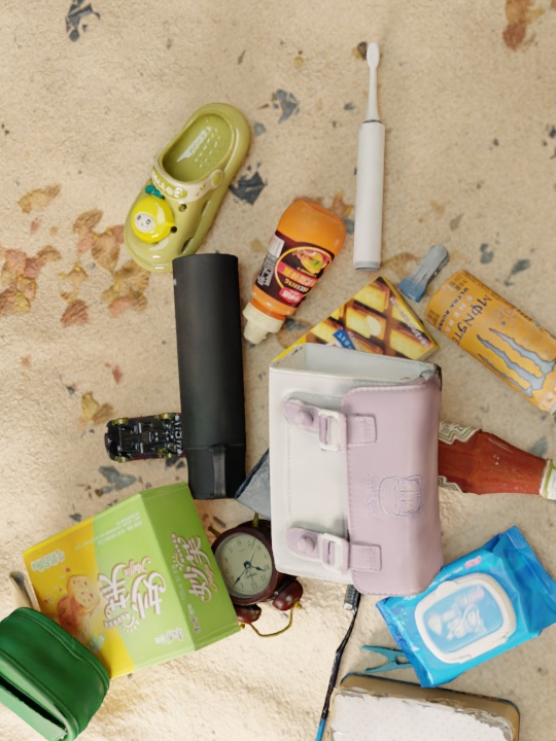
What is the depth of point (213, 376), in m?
0.907
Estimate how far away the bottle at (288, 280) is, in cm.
93.0
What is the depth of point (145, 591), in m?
0.916
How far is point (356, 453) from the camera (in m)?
0.773
